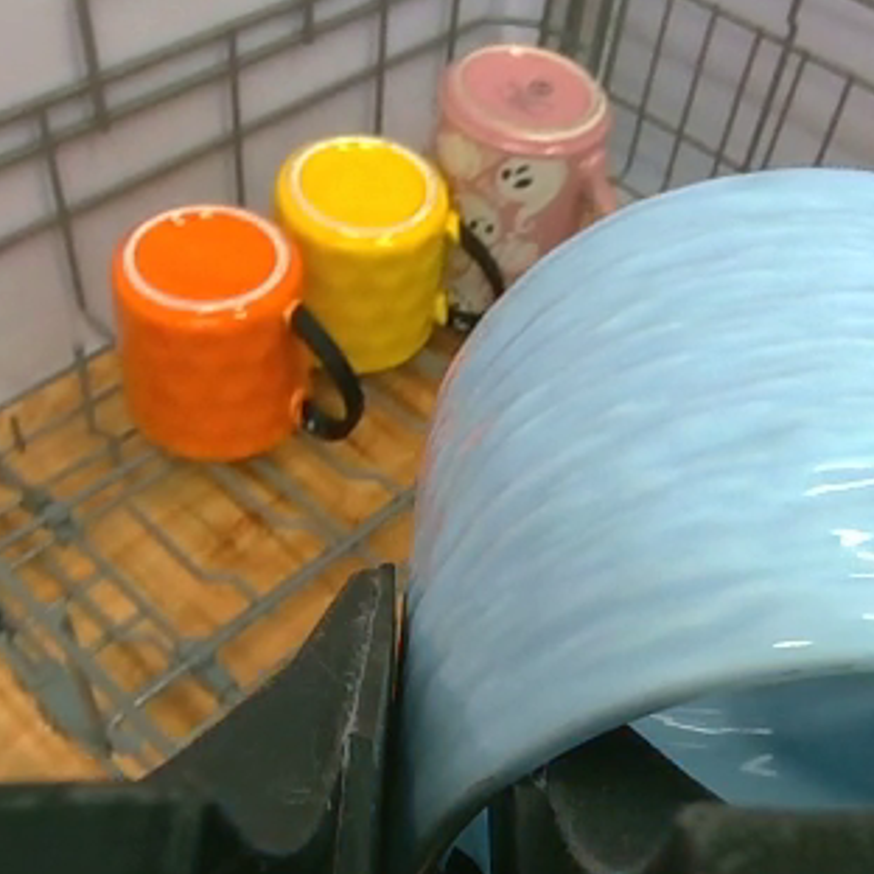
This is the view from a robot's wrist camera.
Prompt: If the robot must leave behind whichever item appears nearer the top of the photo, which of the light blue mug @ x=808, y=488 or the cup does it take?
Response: the light blue mug

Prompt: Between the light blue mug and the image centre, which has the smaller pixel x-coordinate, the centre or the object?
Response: the centre

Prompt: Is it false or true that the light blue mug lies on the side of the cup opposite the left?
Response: true

